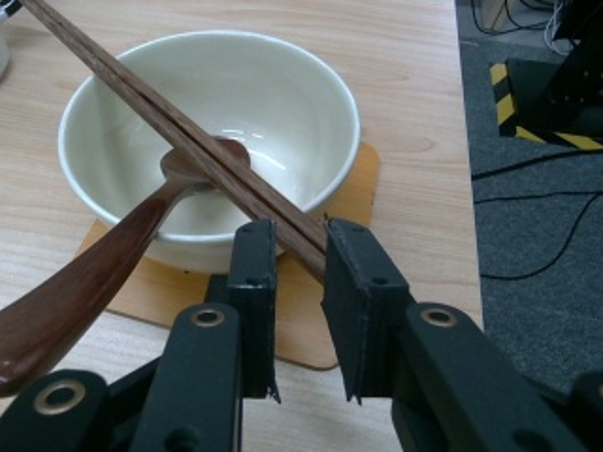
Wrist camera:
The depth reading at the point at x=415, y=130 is twenty-seven centimetres.
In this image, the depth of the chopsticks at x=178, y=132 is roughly fifteen centimetres.
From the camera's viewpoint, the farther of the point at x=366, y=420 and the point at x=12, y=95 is the point at x=12, y=95.
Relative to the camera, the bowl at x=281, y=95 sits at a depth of twenty-one centimetres.
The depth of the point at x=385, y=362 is eight centimetres.
